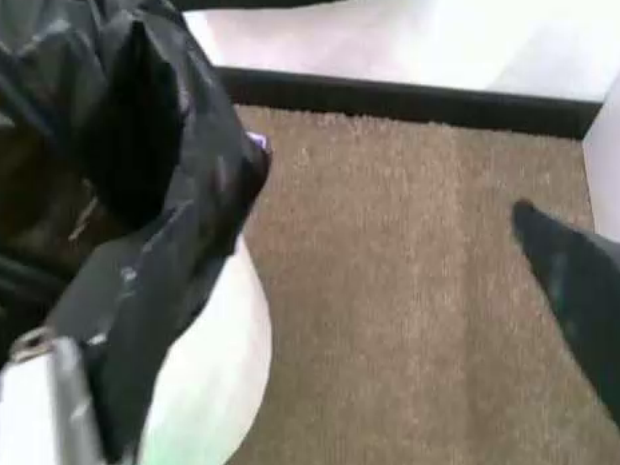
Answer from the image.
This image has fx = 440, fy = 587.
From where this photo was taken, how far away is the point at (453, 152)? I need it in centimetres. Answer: 60.9 centimetres.
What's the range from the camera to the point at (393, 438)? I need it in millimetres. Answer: 499 millimetres.
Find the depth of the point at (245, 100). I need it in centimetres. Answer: 65.2 centimetres.
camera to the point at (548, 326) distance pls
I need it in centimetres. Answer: 52.4 centimetres.
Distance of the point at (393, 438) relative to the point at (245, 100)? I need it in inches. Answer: 16.0 inches.
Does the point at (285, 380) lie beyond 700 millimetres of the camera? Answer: No.
